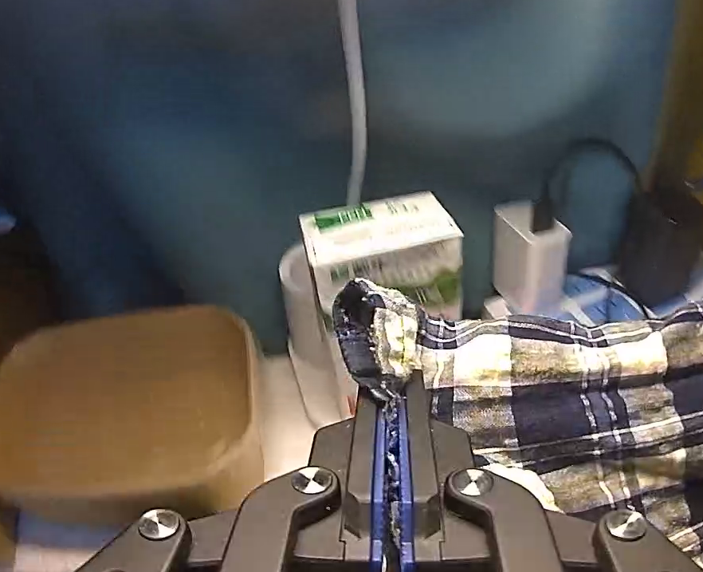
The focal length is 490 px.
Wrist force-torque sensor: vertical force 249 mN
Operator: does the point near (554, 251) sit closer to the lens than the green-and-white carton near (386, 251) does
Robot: no
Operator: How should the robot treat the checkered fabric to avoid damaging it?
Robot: Grip firmly, pull gently, avoid snagging
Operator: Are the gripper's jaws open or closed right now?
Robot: The jaws are closed, with fabric pinched between them.
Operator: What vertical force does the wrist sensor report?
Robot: 249 mN
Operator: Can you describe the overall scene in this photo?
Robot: A gripper with dark jaws and blue inner pads is holding a piece of plaid fabric. Behind it are a green-and-white box, a white cylindrical object and a white plug-like block with a black cable, while a tan container sits on the left. The backdrop is a blurry blue surface.
